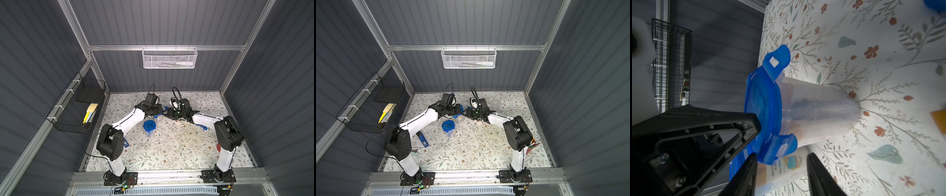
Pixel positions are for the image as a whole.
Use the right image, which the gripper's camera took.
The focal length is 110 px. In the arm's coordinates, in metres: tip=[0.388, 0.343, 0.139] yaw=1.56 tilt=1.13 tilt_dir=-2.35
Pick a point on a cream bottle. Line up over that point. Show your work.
Cream bottle: at (785, 167)
Spot straight below the gripper: (856, 143)
Offset right in the picture ~ -0.091 m
Offset up in the picture ~ -0.045 m
Picture right, in the arm's axes = (cos(yaw), sin(yaw)) = (cos(1.56), sin(1.56)) = (0.011, 1.000)
Picture up, in the arm's axes = (-sin(yaw), cos(yaw)) = (-1.000, 0.011)
Move = offset right * picture right + offset up * picture up = -0.091 * (0.011, 1.000) + (-0.045) * (-1.000, 0.011) = (0.044, -0.091) m
New position = tip + move = (0.388, 0.343) + (0.044, -0.091) = (0.432, 0.252) m
Length of the move = sqrt(0.044**2 + (-0.091)**2) = 0.101 m
Lined up already (within 0.02 m)? 0.101 >= 0.02, so no
